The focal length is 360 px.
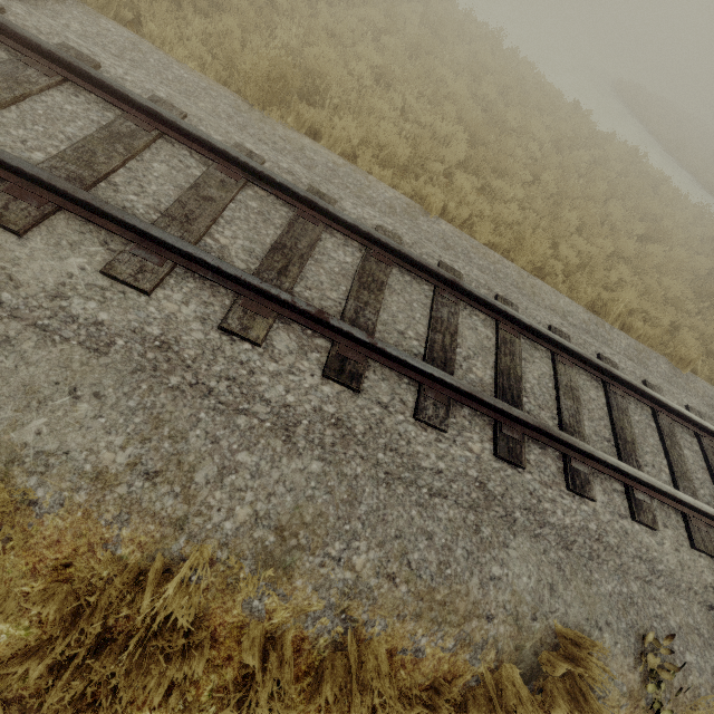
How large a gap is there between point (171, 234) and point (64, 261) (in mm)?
816

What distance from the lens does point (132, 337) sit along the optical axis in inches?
111

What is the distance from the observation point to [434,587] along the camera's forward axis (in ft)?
9.76

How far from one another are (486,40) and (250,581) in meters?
19.7

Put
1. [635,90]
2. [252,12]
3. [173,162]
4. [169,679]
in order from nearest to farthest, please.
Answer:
[169,679]
[173,162]
[252,12]
[635,90]

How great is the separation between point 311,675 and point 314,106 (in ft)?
27.4

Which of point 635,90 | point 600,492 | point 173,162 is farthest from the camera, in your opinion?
point 635,90

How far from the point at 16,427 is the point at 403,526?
9.56ft

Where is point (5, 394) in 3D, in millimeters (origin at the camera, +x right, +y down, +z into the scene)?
(-2345, 249, 2379)

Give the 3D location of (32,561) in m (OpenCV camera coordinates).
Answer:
(-2.09, 1.32, 2.30)

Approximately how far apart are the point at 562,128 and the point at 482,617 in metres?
15.0

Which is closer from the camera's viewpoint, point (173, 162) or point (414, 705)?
point (414, 705)

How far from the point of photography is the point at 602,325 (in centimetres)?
650

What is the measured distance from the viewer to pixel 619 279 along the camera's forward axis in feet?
29.2

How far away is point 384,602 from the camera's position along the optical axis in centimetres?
280

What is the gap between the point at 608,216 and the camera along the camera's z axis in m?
10.5

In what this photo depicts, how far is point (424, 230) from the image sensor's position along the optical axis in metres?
5.53

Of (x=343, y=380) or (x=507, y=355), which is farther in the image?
(x=507, y=355)

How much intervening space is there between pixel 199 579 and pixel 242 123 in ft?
17.6

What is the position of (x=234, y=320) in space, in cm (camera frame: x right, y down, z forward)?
(-107, -32, 314)

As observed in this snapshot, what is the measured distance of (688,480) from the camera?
16.1ft

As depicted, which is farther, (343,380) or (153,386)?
(343,380)

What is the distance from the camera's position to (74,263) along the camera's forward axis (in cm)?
284
